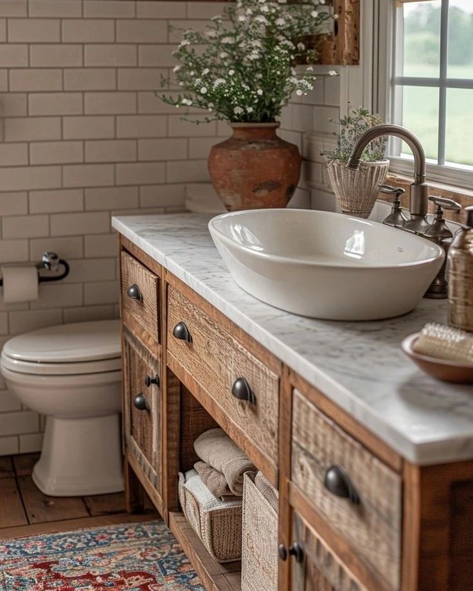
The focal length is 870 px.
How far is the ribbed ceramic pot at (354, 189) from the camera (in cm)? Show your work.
Edges: (327, 170), (388, 170)
Actual span ≈ 16.0 cm
Span in the image = 388 - 327 = 61 px
Depth = focal length × actual span / span in the image = 870 × 16.0 / 61 = 228.2 cm
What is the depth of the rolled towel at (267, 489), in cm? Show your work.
Edges: (257, 471), (277, 512)
Actual span ≈ 9.9 cm
Span in the image = √((277 - 257)² + (512 - 471)²) = 46 px
Depth = focal length × actual span / span in the image = 870 × 9.9 / 46 = 187.2 cm
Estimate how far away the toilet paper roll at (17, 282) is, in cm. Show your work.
Edges: (2, 287), (38, 287)
Actual span ≈ 13.8 cm
Span in the image = 38 - 2 = 36 px
Depth = focal length × actual span / span in the image = 870 × 13.8 / 36 = 333.5 cm
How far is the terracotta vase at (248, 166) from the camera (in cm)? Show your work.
Edges: (207, 166), (301, 166)
Actual span ≈ 30.0 cm
Span in the image = 301 - 207 = 94 px
Depth = focal length × actual span / span in the image = 870 × 30.0 / 94 = 277.7 cm
